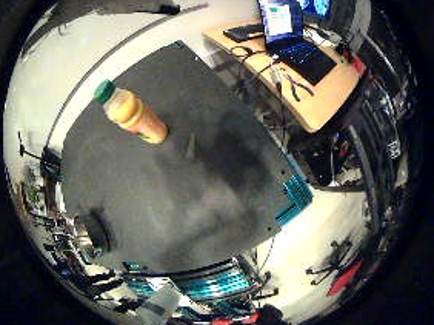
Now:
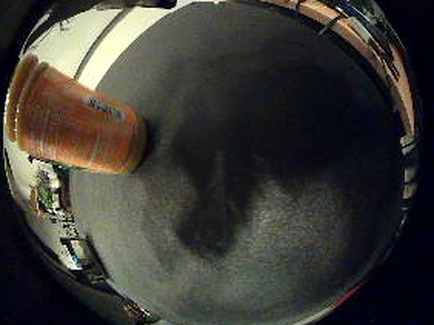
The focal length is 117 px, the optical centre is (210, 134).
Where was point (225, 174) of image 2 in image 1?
[192, 139]
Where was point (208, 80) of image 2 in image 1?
[189, 113]
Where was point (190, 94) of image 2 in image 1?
[182, 117]
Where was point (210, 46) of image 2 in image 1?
[190, 98]
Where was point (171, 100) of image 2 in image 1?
[176, 118]
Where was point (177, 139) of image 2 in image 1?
[179, 131]
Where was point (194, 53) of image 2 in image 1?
[183, 99]
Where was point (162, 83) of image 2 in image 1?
[170, 111]
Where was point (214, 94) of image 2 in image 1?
[190, 118]
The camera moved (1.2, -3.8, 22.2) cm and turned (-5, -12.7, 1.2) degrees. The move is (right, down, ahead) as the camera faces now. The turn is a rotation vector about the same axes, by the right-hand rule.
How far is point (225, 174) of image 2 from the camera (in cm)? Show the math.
Same point in image 1: (192, 139)
Lens distortion: small
With the camera's turn undone = (192, 139) rotated by (5, 12.7, -1.2) degrees = (218, 129)
Parallax in y = 129 − 174 = -45 px
Pixels from centre = 129 − 134 = -5 px
Depth = (focal length × move down − pixels from centre × move ahead) ÷ parallax = (117 × (-3.8) − (-5) × 22.2) ÷ (-45) = (-444.6 − (-111)) ÷ (-45) = -333.6 ÷ (-45) = 7.4 cm
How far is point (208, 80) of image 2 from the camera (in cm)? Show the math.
Same point in image 1: (189, 113)
Lens distortion: small
With the camera's turn undone = (189, 113) rotated by (5, 12.7, -1.2) degrees = (214, 103)
Parallax in y = 103 − 80 = 23 px
Pixels from centre = 103 − 134 = -31 px
Depth = (focal length × move down − pixels from centre × move ahead) ÷ parallax = (117 × (-3.8) − (-31) × 22.2) ÷ 23 = (-444.6 − (-688.2)) ÷ 23 = 243.6 ÷ 23 = 10.6 cm
